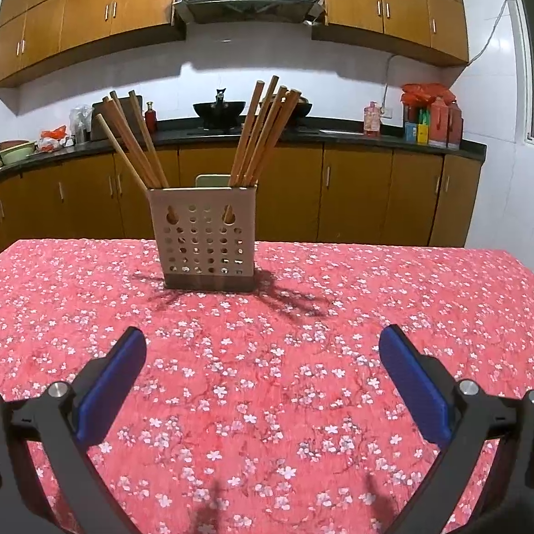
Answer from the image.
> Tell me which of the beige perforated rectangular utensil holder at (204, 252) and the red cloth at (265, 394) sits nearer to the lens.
red cloth
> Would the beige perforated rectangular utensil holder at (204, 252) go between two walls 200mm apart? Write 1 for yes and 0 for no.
1
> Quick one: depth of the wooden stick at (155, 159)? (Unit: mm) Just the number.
296
